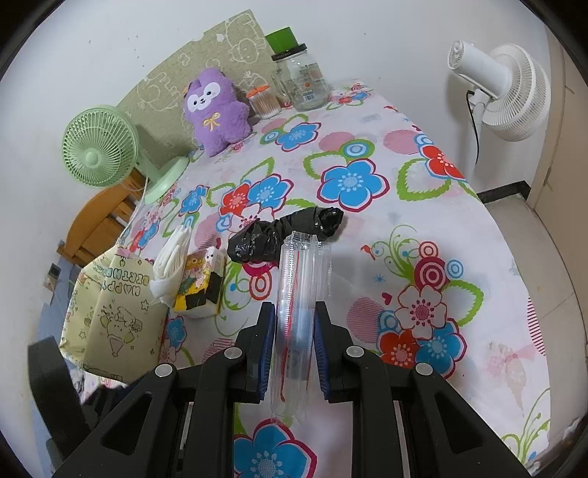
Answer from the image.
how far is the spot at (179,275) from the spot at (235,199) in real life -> roughly 15.4 cm
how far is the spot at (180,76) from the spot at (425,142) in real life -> roughly 57.5 cm
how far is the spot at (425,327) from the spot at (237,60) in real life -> roughly 62.1 cm
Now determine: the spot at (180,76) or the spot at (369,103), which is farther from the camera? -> the spot at (180,76)
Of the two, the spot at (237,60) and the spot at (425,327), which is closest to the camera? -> the spot at (425,327)
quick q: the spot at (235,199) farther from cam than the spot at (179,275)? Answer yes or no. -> yes
